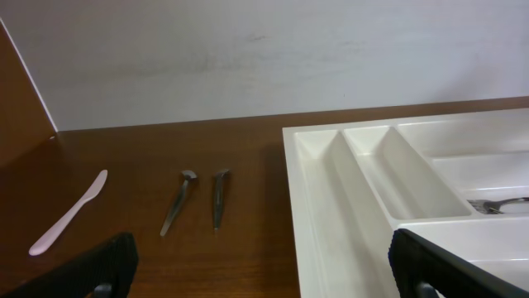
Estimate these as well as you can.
1. Tell me the sideways offset of the silver metal fork at (485,206) relative to the end effector.
right: 26.4 cm
2. Are my finger tips less than 60 cm off from the long shiny metal handle at (177,205)? Write 1 for yes and 0 for no.
1
3. Along the gripper's pointing direction, how far is the fingertip plane from the silver metal fork at (485,206)?
18.6 cm
